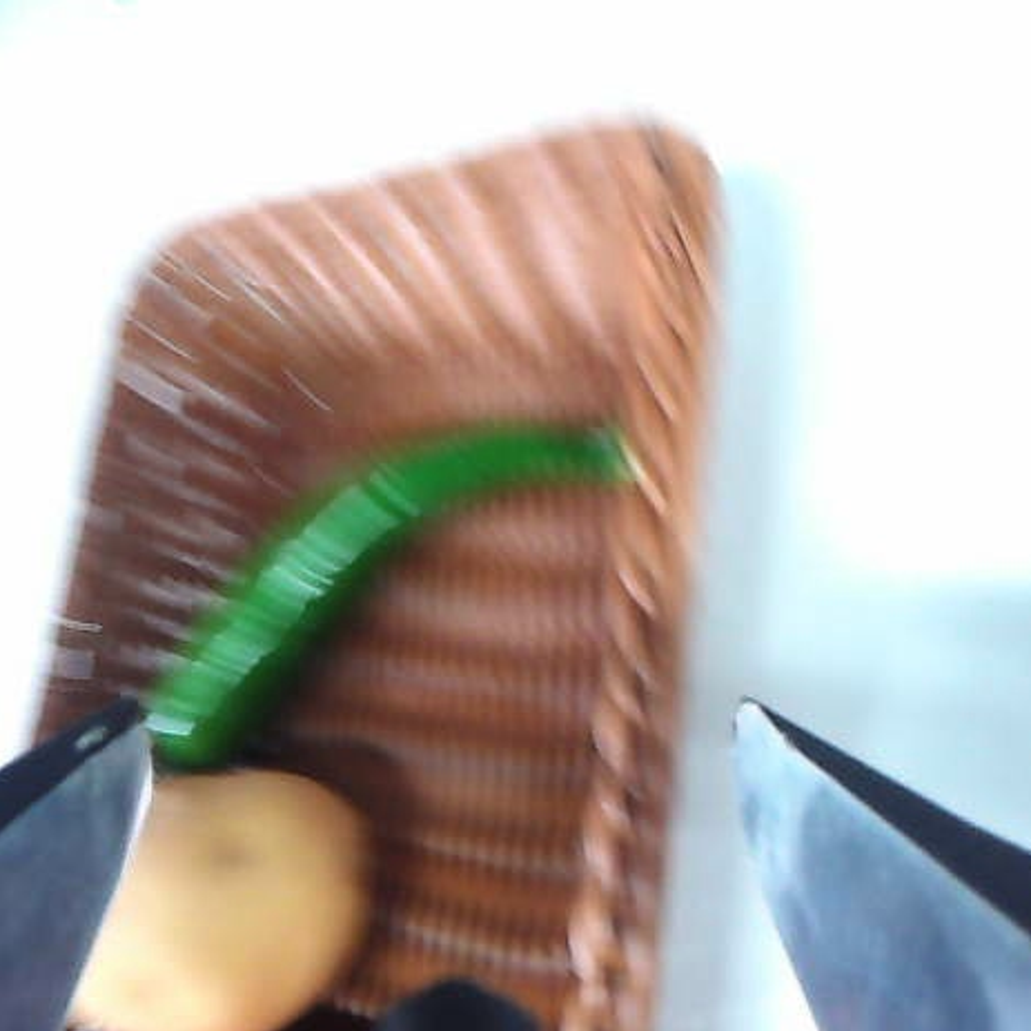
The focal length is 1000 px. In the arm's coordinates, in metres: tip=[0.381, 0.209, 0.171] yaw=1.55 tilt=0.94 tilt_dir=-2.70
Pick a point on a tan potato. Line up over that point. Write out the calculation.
Tan potato: at (183, 963)
Where the gripper would land: (751, 856)
Error right in the image ≈ 0.026 m (as if seen from straight overhead; perspective puts the point's pixel left of the landing spot)
Error up in the image ≈ -0.031 m
Image right, in the arm's axes = (cos(yaw), sin(yaw)) = (cos(1.55), sin(1.55)) = (0.021, 1.000)
Image up, in the arm's axes = (-sin(yaw), cos(yaw)) = (-1.000, 0.021)
Move = error right × image right + error up × image up = 0.026 × (0.021, 1.000) + (-0.031) × (-1.000, 0.021) = (0.032, 0.025) m
Goal = tip + move = (0.381, 0.209) + (0.032, 0.025) = (0.413, 0.234) m
Distance to move = √(0.032² + 0.025²) = 0.041 m
Lined up already (within 0.02 m)? 0.041 ≥ 0.02, so no
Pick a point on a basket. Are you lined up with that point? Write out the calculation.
Basket: at (491, 707)
Where the gripper would land: (751, 856)
Error right in the image ≈ -0.062 m
Error up in the image ≈ 0.042 m
Image right, in the arm's axes = (cos(yaw), sin(yaw)) = (cos(1.55), sin(1.55)) = (0.021, 1.000)
Image up, in the arm's axes = (-sin(yaw), cos(yaw)) = (-1.000, 0.021)
Move = error right × image right + error up × image up = -0.062 × (0.021, 1.000) + 0.042 × (-1.000, 0.021) = (-0.043, -0.061) m
Goal = tip + move = (0.381, 0.209) + (-0.043, -0.061) = (0.338, 0.148) m
Distance to move = √((-0.043)² + (-0.061)²) = 0.075 m
Lined up (within 0.02 m)? 0.075 ≥ 0.02, so no
